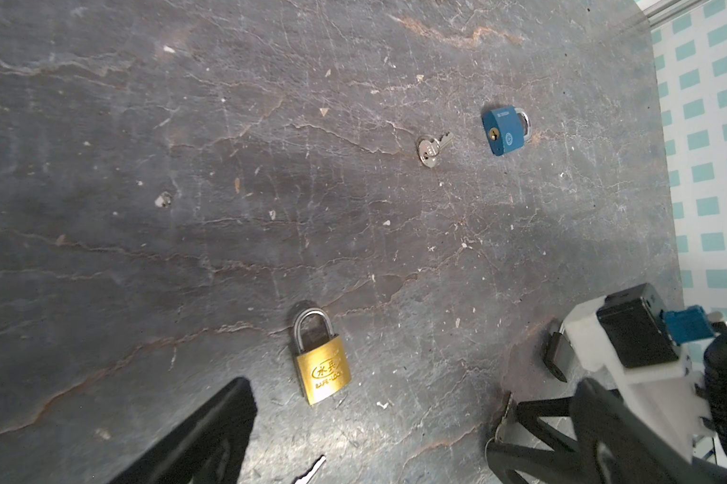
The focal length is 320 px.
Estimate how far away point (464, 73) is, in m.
0.279
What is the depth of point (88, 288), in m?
0.125
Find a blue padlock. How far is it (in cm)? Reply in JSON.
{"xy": [507, 127], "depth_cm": 28.1}
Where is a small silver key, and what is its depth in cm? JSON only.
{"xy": [431, 145], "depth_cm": 24.2}
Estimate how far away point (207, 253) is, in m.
0.150
